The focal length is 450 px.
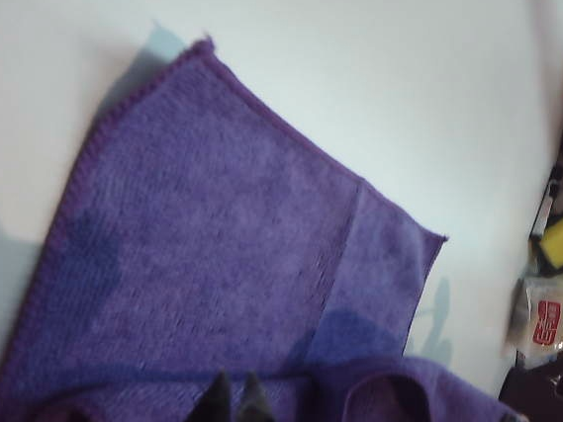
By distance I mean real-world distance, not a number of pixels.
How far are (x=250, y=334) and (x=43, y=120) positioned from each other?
127 millimetres

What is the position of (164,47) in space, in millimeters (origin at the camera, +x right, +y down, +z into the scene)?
(-38, -53, 145)

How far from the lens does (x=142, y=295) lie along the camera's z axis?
15.5 cm

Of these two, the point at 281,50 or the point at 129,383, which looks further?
the point at 281,50

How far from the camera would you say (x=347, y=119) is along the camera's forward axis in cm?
23.7

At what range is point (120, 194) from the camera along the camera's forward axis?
14.1 centimetres

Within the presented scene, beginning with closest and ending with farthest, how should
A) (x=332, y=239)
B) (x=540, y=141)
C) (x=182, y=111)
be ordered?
(x=182, y=111) → (x=332, y=239) → (x=540, y=141)

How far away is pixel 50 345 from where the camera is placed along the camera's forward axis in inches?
5.19

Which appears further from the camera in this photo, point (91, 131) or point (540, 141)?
point (540, 141)

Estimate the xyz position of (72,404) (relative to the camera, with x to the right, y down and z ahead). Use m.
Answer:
(-0.060, 0.056, 0.130)

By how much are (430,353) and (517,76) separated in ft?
0.986

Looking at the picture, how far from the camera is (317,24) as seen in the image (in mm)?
203

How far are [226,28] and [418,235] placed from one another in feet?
0.743

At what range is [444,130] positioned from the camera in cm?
34.5

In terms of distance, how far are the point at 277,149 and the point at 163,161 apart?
0.059 m

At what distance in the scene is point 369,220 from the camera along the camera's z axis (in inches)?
10.86

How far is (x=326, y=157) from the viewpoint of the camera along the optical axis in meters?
0.225

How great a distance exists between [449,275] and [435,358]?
8.5cm

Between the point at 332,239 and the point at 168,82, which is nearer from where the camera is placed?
the point at 168,82

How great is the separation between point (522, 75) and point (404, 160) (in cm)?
28.4

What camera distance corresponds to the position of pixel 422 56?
290mm

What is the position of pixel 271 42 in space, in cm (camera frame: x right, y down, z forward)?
(-0.4, -6.9, 18.2)

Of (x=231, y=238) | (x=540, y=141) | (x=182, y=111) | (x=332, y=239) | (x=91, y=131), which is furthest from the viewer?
(x=540, y=141)
